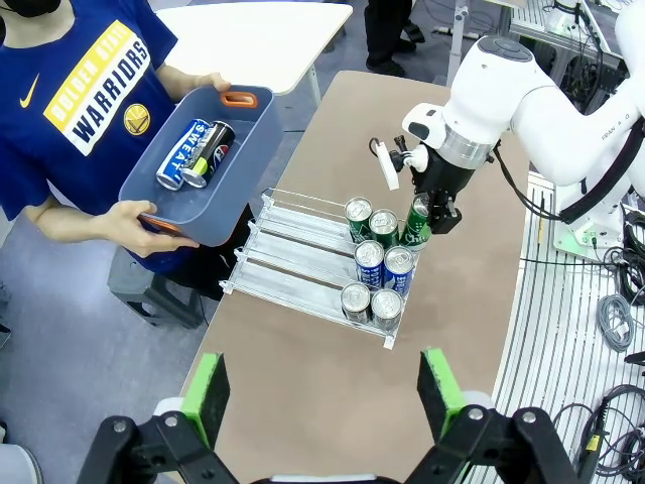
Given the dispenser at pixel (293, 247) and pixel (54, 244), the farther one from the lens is pixel (54, 244).
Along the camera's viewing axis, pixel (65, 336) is 176 cm out.
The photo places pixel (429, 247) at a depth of 76 cm.
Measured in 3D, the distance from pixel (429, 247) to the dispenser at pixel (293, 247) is 30 cm.
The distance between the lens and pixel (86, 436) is 147 cm.
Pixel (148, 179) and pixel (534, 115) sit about 61 cm from each other.
